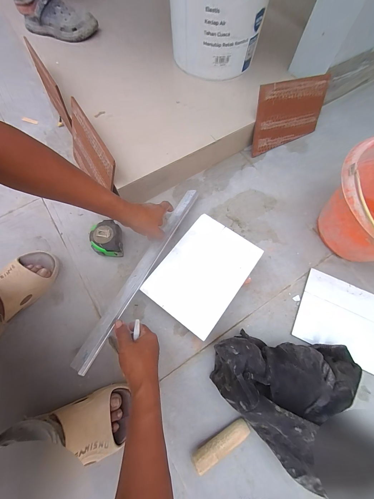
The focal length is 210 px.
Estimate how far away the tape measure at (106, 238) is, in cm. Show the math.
Edge pixels: (106, 219), (106, 256)
Physical size ≈ 9.6 cm
Size in pixels = 256 - 219 = 37 px
Distance = focal length * physical size / size in pixels = 210 * 9.6 / 37 = 54.5 cm
